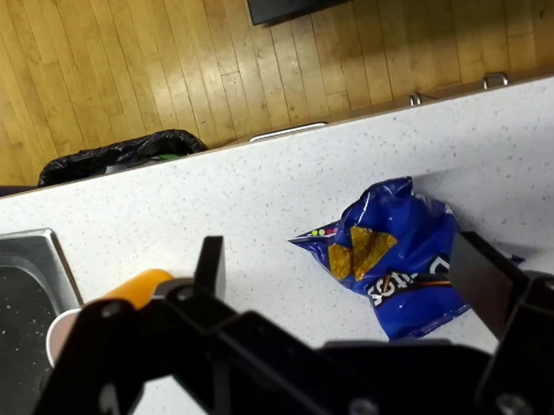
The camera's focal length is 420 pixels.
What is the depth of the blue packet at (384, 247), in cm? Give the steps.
Actual size ≈ 12.1 cm
Endpoints: (354, 202), (438, 326)
Size in pixels = √((438 - 354)² + (326 - 202)²) = 150 px
Distance from the camera = focal length × actual size / size in pixels = 420 × 12.1 / 150 = 33.9 cm
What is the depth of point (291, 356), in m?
0.085
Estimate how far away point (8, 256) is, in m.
0.496
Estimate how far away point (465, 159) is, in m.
0.356
